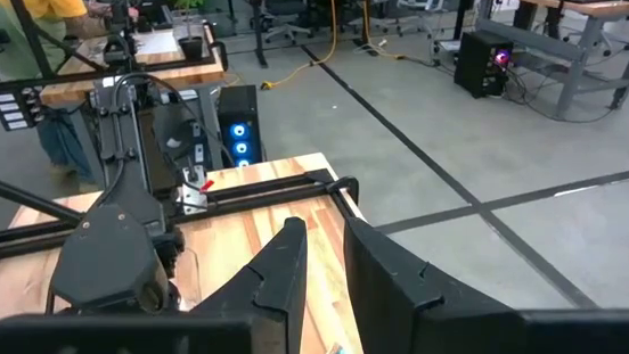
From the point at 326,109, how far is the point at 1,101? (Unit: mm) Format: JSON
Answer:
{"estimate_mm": 2357}
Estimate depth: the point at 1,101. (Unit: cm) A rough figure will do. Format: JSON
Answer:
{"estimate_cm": 152}
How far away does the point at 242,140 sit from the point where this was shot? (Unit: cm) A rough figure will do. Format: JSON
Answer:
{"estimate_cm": 222}
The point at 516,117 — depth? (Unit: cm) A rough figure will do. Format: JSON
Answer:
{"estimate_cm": 313}
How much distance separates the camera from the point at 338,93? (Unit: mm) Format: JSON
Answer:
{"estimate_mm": 3655}
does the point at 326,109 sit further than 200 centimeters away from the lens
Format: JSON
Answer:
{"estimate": true}
